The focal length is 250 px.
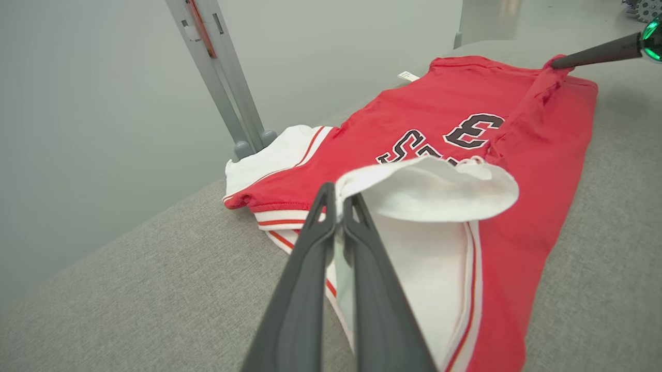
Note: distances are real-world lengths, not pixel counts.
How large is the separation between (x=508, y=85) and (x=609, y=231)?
0.771 ft

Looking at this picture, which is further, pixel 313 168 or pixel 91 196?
pixel 91 196

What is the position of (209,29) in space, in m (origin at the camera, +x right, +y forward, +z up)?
(-0.232, 0.476, 0.286)

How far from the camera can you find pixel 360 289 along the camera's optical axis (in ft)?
0.214

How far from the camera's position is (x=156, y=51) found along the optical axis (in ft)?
1.455

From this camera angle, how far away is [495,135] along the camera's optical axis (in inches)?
9.98

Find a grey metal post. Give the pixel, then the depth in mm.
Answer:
(222, 87), 544 mm

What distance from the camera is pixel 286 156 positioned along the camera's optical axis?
0.306 meters

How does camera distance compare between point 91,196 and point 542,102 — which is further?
point 91,196

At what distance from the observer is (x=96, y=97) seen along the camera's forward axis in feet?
1.359

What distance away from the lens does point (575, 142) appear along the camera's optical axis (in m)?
0.237

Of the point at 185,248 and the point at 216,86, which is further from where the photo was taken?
the point at 216,86

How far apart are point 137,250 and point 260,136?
0.442m

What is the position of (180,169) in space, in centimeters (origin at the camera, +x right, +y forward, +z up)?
(-33.3, 55.6, 1.9)

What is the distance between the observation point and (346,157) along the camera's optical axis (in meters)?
0.278

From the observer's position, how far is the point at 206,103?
0.536 m

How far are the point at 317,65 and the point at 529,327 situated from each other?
668mm

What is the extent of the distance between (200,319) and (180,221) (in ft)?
0.407
